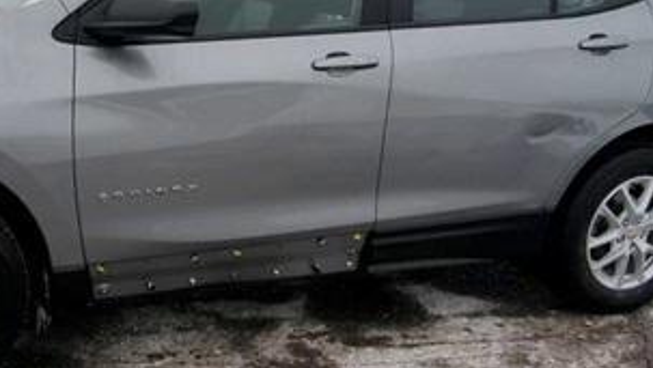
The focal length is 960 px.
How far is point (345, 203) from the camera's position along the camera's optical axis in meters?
3.49

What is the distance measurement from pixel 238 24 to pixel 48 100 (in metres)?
0.72

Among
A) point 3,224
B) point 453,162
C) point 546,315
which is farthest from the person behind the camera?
point 546,315

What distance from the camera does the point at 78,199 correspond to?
300cm

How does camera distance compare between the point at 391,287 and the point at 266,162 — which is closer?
the point at 266,162

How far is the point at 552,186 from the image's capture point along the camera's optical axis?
395 cm

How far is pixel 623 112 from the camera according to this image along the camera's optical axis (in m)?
3.98

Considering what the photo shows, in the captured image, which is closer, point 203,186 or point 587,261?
point 203,186

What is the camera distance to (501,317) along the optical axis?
4240 millimetres

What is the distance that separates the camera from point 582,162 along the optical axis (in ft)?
13.0

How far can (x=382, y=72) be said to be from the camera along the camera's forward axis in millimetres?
3400

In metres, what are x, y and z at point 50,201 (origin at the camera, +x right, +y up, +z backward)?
(-0.87, -0.06, -2.97)

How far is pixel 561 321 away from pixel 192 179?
1898mm

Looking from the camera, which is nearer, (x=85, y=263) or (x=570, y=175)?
(x=85, y=263)

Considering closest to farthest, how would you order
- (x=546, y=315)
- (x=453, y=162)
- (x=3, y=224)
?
(x=3, y=224), (x=453, y=162), (x=546, y=315)

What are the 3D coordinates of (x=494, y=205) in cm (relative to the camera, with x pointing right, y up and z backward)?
(64, -8, -384)

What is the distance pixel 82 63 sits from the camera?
294cm

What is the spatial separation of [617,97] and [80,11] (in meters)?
2.15

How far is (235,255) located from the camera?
3.33 meters

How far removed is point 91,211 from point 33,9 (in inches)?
26.8

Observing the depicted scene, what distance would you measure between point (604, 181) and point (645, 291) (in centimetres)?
61

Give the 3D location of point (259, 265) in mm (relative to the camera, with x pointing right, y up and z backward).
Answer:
(-239, -290, -3408)

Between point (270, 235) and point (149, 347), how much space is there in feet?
2.27
